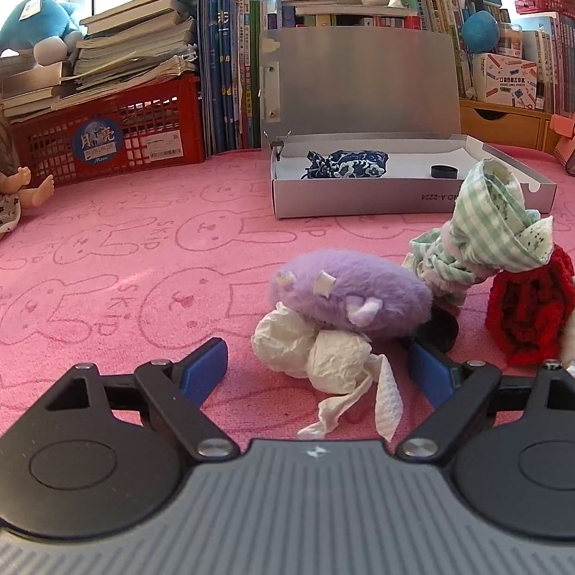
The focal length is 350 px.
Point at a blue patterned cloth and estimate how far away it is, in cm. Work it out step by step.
Pixel: (347, 164)
Endpoints: (310, 164), (386, 163)
Size in pixels = √((386 - 310)² + (164 - 163)²) = 76 px
Actual size ≈ 7.8 cm
Depth = focal length · actual size / size in pixels = 350 · 7.8 / 76 = 35.9 cm
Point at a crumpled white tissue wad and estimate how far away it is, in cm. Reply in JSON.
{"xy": [314, 350], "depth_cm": 14.0}
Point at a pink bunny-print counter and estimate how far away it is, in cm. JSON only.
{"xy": [133, 259], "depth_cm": 25.1}
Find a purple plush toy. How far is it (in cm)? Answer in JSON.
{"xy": [354, 296], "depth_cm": 13.6}
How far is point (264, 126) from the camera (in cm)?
48.4
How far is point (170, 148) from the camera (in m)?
0.491
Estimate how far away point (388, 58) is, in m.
0.473
